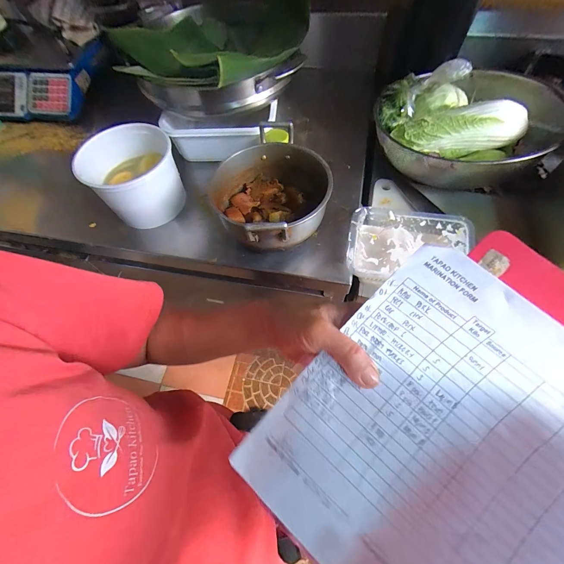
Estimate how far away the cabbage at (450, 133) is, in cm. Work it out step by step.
Endpoints: (396, 142), (528, 114)
Actual size ≈ 24.9 cm
Size in pixels = √((528 − 396)² + (142 − 114)²) = 135 px
Focal length ≈ 290 px
Depth = focal length × actual size / size in pixels = 290 × 24.9 / 135 = 53.5 cm
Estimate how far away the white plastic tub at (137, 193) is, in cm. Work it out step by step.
Endpoints: (74, 175), (180, 175)
Actual size ≈ 20.2 cm
Size in pixels = 180 − 74 = 106 px
Depth = focal length × actual size / size in pixels = 290 × 20.2 / 106 = 55.3 cm
